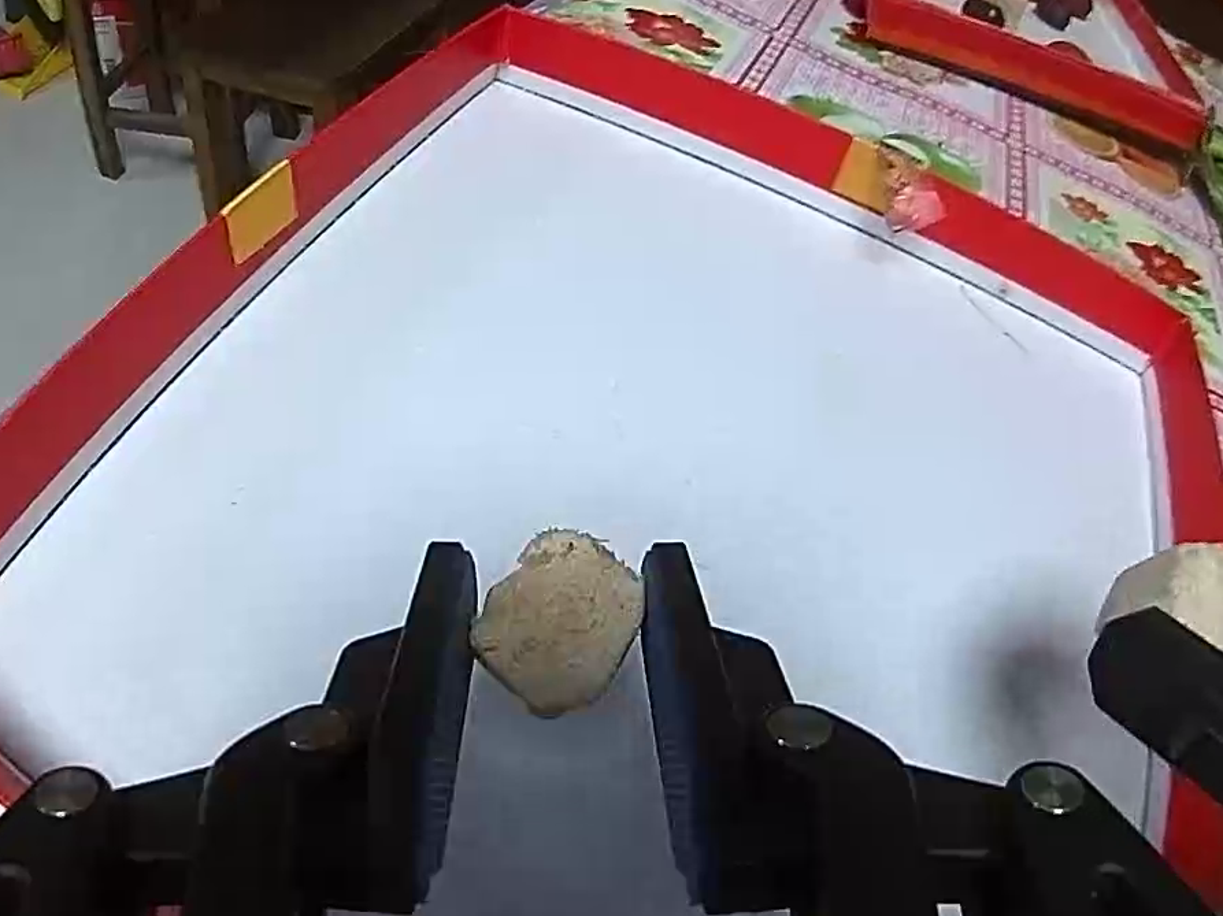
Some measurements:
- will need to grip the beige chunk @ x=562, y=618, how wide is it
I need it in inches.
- Roughly 0.8 in
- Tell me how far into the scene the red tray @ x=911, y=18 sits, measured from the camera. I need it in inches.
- Roughly 14.6 in
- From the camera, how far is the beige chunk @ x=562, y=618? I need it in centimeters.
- Roughly 11.1 cm
